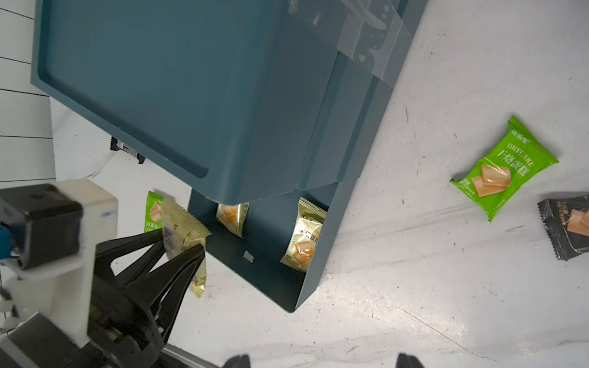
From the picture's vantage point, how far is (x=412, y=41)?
0.296 meters

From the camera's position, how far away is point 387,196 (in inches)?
12.89

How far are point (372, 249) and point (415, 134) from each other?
129mm

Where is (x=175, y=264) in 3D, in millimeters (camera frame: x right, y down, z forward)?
(-86, 56, 229)

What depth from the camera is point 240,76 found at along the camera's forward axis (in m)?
0.138

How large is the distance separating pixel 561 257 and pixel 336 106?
0.240m

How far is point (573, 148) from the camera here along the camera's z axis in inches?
9.47

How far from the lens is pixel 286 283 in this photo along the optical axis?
0.371 metres

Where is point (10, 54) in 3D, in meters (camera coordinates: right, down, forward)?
(-0.527, -0.223, 0.632)

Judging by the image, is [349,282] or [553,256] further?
[349,282]

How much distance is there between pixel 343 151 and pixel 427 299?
18.6 centimetres

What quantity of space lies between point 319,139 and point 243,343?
0.368 m

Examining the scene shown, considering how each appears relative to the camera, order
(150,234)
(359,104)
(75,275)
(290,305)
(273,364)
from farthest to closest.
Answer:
(273,364)
(290,305)
(150,234)
(359,104)
(75,275)

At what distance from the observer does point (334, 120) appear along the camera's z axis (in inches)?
8.24

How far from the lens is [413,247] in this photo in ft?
1.034

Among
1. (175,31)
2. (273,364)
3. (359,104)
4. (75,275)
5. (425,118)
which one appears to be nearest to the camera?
(175,31)

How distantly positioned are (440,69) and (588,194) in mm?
167

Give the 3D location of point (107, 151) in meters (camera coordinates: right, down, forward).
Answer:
(-0.336, -0.052, 0.586)

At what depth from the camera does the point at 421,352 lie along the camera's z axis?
317mm

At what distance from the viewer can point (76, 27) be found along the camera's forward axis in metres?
0.200

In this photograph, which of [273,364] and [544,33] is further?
[273,364]

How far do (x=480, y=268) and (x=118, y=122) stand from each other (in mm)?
325

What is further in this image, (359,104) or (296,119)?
(359,104)
